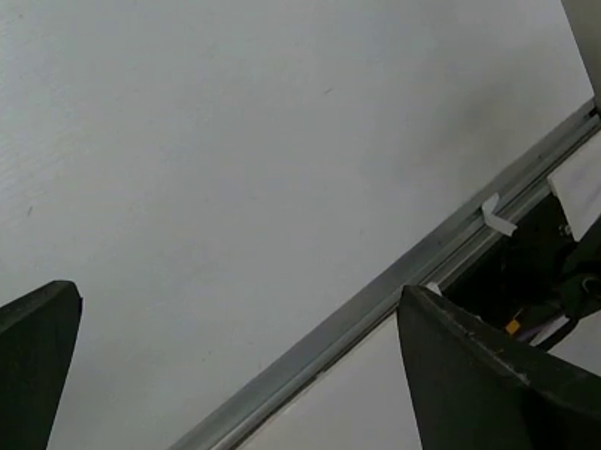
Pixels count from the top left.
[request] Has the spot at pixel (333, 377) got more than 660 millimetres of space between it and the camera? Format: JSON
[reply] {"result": false}
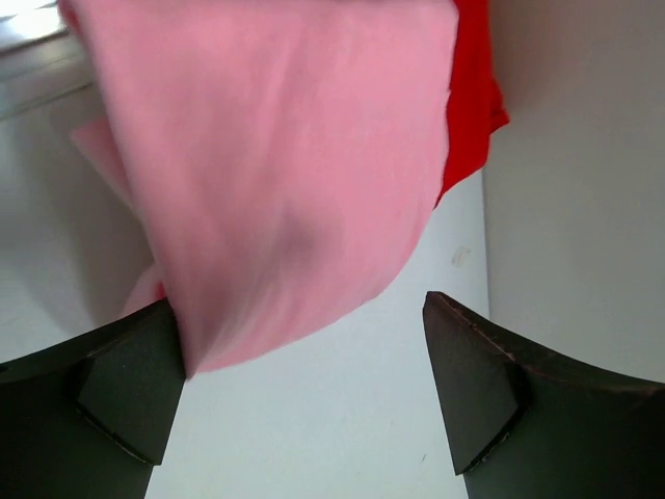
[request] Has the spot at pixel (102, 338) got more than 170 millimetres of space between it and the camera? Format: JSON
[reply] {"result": false}
